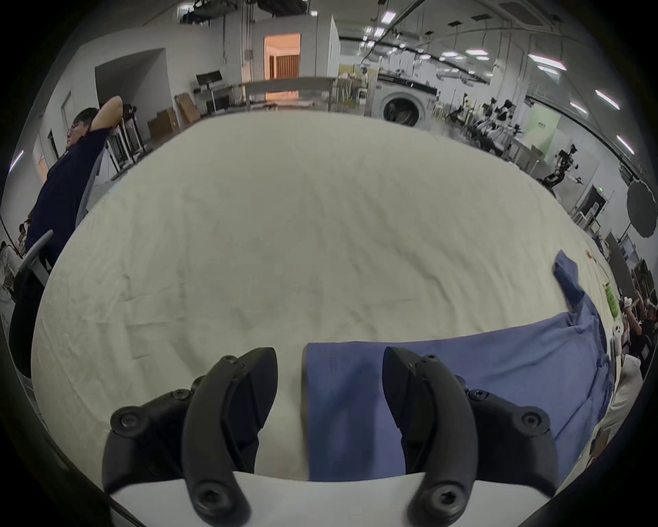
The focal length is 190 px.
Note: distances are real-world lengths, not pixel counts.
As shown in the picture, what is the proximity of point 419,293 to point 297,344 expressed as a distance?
121 millimetres

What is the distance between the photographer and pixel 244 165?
29.4cm

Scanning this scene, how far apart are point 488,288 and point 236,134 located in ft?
2.082

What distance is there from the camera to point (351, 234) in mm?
210

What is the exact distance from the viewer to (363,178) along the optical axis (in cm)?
28.7

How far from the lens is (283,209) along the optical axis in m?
0.225

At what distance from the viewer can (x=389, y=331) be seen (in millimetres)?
149

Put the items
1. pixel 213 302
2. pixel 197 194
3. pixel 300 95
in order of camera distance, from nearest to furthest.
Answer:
pixel 213 302 < pixel 197 194 < pixel 300 95

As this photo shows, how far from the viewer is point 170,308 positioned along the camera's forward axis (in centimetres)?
13.6

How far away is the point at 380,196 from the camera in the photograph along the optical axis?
0.261 meters

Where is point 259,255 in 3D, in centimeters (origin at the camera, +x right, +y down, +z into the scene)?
(-6.8, -0.9, 18.2)

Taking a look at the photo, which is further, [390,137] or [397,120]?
[397,120]

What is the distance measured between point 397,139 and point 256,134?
0.384 m

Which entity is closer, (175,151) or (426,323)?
(426,323)

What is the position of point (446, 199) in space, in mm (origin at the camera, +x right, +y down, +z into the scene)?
(200, -110, 282)

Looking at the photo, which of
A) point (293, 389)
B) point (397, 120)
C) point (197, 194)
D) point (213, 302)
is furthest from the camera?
point (397, 120)

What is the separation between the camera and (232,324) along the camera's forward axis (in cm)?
13.9

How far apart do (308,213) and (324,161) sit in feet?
0.496

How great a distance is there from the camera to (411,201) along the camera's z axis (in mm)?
263

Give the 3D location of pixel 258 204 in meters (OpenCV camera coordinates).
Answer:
(-0.089, -0.075, 0.228)

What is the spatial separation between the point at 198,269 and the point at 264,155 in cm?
26.6

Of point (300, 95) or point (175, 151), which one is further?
point (300, 95)

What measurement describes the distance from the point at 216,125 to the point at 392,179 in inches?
25.75
